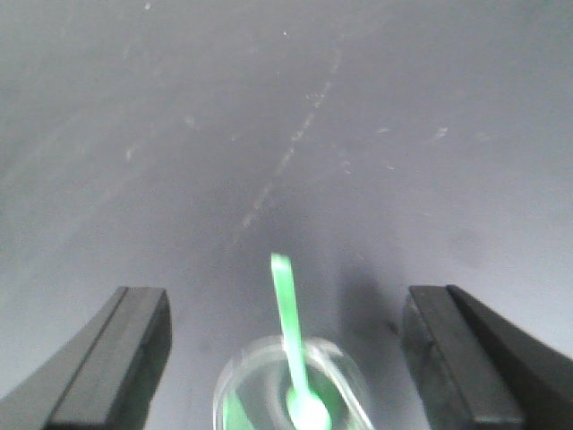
How far from the camera would you say the spot at (341, 365) is?
(A) 7.8 inches
(B) 11.4 inches
Answer: A
What is the distance between the camera and the spot at (448, 324)?
(A) 3.7 inches
(B) 5.6 inches
Answer: A
Which one's nearer, the spot at (448, 296) or the spot at (332, 265)?
(A) the spot at (332, 265)
(B) the spot at (448, 296)
Answer: B
i need the depth for the spot at (483, 209)
(A) 7.6 inches
(B) 4.0 inches
(C) 14.4 inches
Answer: A
Say the depth of the spot at (372, 236).
(A) 13.6 inches
(B) 23.1 inches
(C) 8.0 inches
Answer: C
is the spot at (237, 107) further away than 4 inches from cam
(A) Yes
(B) No
Answer: A
